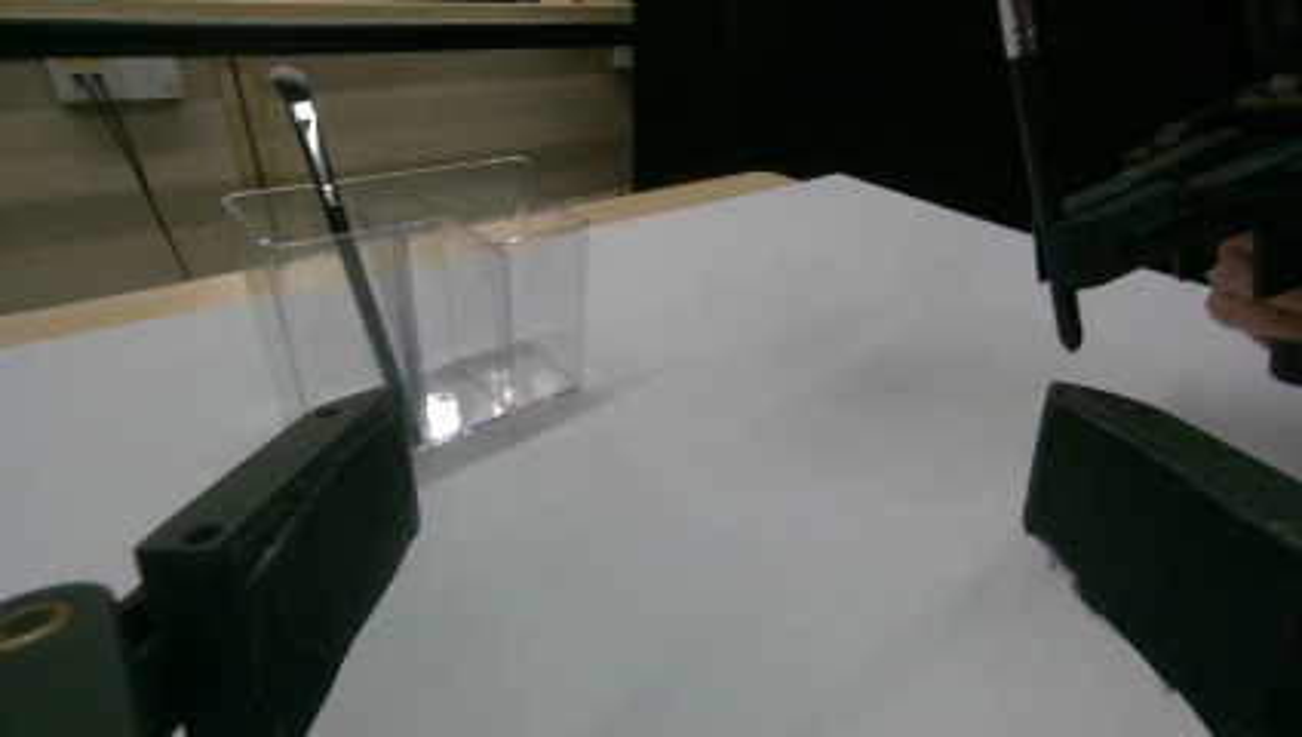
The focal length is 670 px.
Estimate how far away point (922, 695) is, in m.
0.204
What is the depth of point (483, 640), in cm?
21.0
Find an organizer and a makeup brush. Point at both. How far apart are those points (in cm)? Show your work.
Organizer: pixel (471, 253), depth ≈ 25.6 cm
Makeup brush: pixel (287, 78), depth ≈ 25.2 cm
Gap across the image ≈ 9.7 cm
Depth gap = 25.6 - 25.2 = 0.4 cm
Straight-line distance = √(gap across the image² + depth gap²) = √(9.7² + 0.4²) = 9.7 cm
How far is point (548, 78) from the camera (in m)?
1.671
